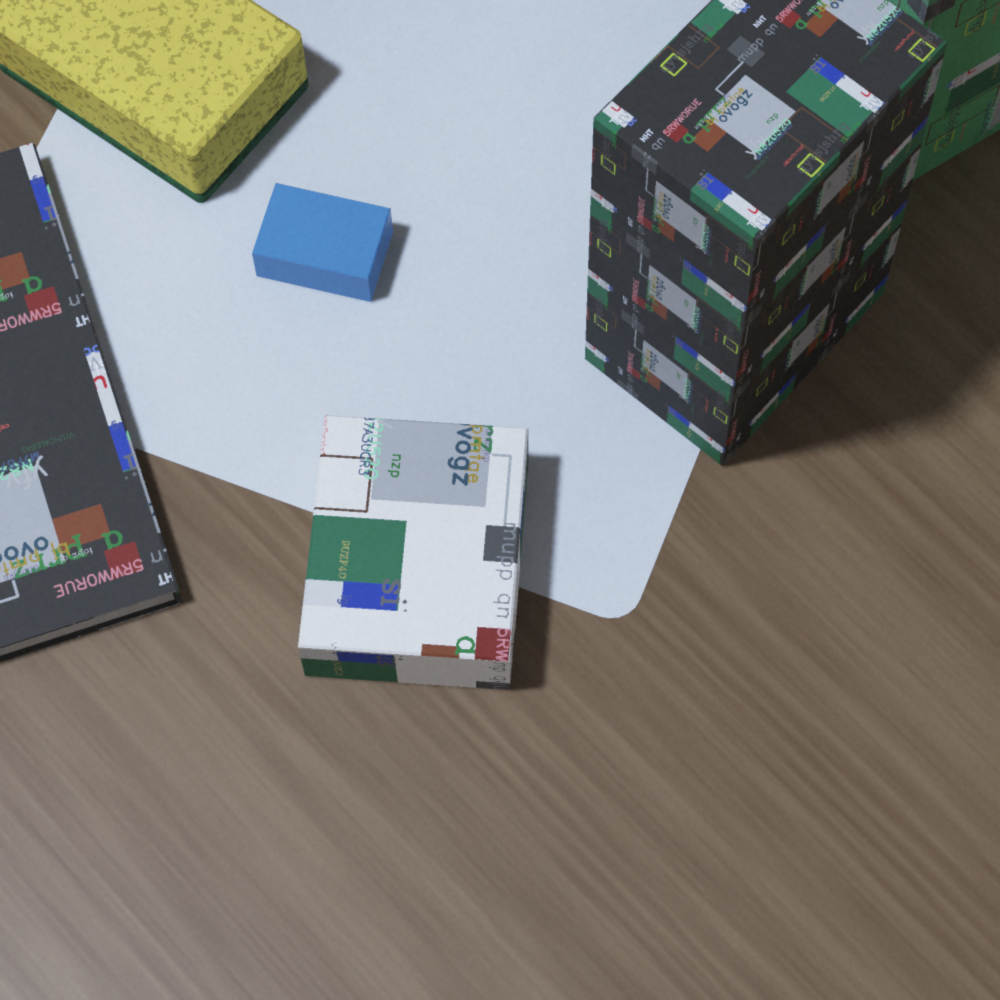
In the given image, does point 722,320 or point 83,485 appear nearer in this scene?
point 722,320

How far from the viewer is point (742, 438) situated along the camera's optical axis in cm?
97.0

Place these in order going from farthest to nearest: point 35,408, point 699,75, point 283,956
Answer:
point 35,408 > point 283,956 > point 699,75

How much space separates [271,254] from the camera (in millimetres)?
989

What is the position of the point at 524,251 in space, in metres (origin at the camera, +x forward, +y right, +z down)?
(1.009, 0.009, -0.092)

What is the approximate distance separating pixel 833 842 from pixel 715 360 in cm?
16.8

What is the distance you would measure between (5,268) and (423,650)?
221 mm

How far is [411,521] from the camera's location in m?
0.934

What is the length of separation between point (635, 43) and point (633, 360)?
0.153 metres

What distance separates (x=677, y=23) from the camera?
1.048 meters

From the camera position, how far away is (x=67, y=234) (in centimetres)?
101.5

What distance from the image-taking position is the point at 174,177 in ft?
3.322

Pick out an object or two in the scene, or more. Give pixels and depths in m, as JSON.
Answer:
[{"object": "block", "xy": [322, 242], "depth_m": 0.991}]

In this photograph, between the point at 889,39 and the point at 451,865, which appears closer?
the point at 889,39

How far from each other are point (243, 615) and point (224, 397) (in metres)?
0.085

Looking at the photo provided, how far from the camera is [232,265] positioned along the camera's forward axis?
1.009 meters

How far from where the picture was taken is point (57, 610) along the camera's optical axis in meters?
0.941

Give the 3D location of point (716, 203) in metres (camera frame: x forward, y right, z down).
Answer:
(0.823, 0.066, -0.090)
